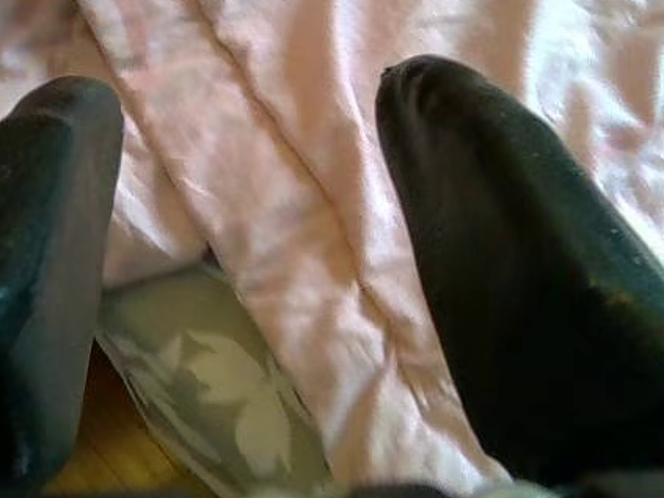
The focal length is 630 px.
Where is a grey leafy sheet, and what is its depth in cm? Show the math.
Location: (215, 388)
Edge pixels: (145, 281), (267, 484)
Span in the image = √((267 − 145)² + (484 − 281)²) = 237 px
Physical span ≈ 11.4 cm
Depth = focal length × physical span ÷ span in the image = 630 × 11.4 ÷ 237 = 30.3 cm
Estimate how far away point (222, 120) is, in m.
0.289
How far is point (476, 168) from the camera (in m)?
0.069
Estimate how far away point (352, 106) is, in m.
0.276
